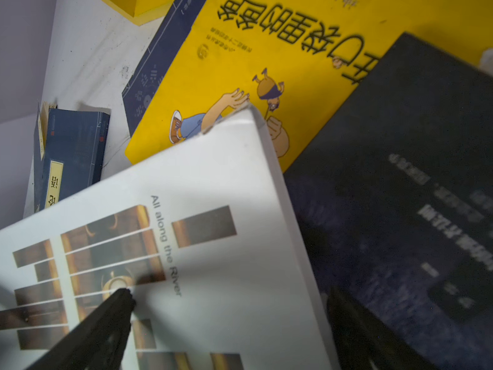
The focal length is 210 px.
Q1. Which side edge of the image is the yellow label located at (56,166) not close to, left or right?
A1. Right.

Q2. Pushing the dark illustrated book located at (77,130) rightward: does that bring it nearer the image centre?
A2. Yes.

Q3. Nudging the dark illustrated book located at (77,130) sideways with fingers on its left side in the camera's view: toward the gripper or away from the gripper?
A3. Toward the gripper.

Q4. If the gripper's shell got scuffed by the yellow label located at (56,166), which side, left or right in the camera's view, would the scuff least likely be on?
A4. Right.

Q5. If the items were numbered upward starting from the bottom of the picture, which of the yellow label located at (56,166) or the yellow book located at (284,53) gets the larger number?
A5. The yellow book.

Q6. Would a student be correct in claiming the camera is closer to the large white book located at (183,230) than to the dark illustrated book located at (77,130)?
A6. Yes.

